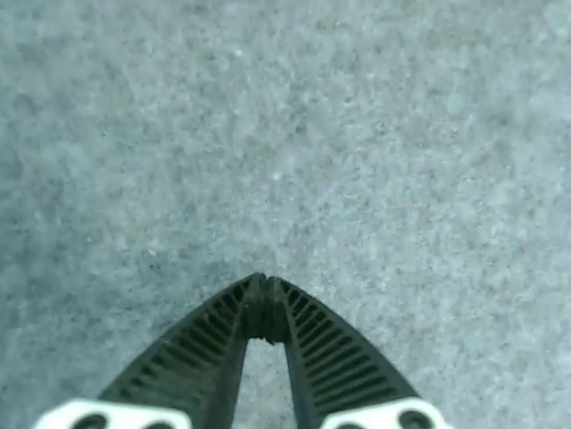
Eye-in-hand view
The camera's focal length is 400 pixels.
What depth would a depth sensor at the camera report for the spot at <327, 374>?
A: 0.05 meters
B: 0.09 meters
B
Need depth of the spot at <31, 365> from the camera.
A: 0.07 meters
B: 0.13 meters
B
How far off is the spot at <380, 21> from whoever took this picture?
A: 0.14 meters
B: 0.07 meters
A
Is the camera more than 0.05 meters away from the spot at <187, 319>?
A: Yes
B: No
A
